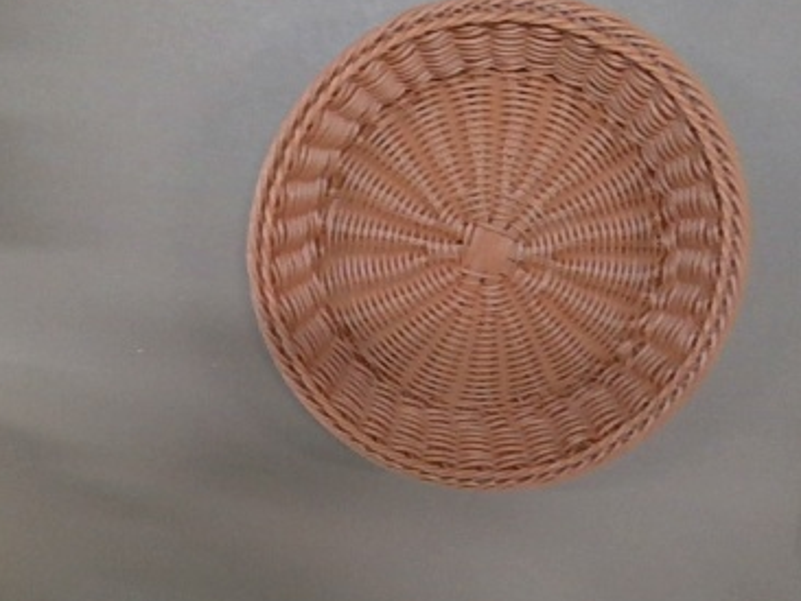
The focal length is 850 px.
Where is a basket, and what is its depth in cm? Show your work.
Position in the image: (497, 237)
Endpoints: (250, 240), (747, 240)
Size in the image = 747 - 250 = 497 px
True size ≈ 29.0 cm
Distance = focal length · true size / size in the image = 850 · 29.0 / 497 = 49.6 cm
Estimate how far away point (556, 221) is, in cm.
53.2
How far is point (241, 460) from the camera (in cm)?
60.9
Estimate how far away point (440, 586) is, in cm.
62.6
